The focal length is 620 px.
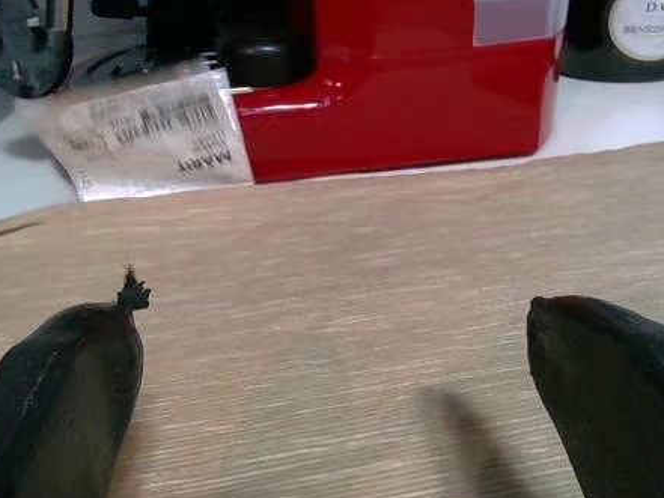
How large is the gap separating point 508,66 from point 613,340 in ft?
0.744

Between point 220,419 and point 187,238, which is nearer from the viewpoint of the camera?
point 220,419

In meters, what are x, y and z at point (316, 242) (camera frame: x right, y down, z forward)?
(-0.006, -0.002, 0.227)

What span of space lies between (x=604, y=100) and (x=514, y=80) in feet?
0.441

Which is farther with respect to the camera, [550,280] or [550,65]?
[550,65]

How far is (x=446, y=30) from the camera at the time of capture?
0.884ft

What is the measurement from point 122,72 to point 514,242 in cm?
23.0

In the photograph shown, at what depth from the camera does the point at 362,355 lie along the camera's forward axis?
0.167 meters

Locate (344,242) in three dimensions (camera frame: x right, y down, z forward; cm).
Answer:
(0.4, -0.2, 22.6)

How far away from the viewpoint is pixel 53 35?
26.9 centimetres

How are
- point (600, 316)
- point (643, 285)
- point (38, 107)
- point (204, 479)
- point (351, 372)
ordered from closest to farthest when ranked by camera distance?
1. point (600, 316)
2. point (204, 479)
3. point (351, 372)
4. point (643, 285)
5. point (38, 107)

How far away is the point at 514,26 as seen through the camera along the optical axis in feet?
0.903

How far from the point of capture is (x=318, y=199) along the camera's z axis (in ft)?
0.858

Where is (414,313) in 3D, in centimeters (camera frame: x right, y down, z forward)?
(2.4, 2.0, 18.4)

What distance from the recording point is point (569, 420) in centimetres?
9.4

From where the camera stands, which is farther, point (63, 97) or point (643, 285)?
point (63, 97)

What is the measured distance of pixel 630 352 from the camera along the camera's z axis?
0.250 ft

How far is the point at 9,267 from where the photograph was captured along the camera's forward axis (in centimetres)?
22.4

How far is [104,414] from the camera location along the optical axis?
0.083m

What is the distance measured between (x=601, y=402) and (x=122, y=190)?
23.0cm

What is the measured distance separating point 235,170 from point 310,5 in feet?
0.264

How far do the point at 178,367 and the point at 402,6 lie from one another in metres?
0.183

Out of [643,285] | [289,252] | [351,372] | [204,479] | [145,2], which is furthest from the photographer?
[145,2]
